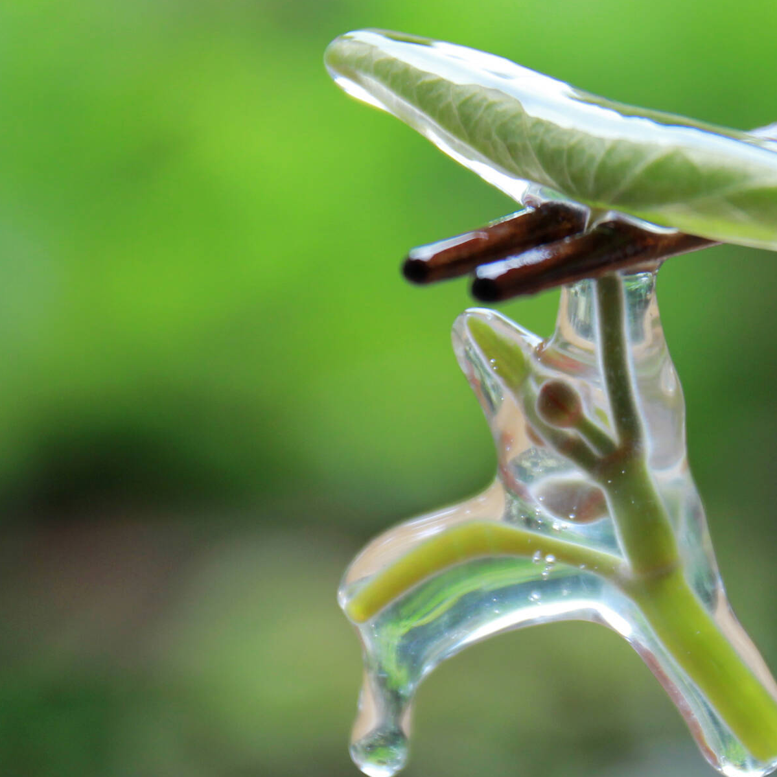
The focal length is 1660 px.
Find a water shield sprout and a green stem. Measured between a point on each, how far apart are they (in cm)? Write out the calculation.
Water shield sprout: pixel (592, 399), depth: about 10.6 cm
Green stem: pixel (667, 564), depth: about 10.7 cm
Gap in the image plane: about 1.2 cm
Depth gap = 10.7 - 10.6 = 0.1 cm
Distance = sqrt(gap in the image plane^2 + depth gap^2) = sqrt(1.2^2 + 0.1^2) = 1.2 cm
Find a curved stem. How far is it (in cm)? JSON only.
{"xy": [464, 553], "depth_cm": 11.2}
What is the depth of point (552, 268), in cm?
8.9
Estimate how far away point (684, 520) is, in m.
0.108
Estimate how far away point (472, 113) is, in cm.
9.8
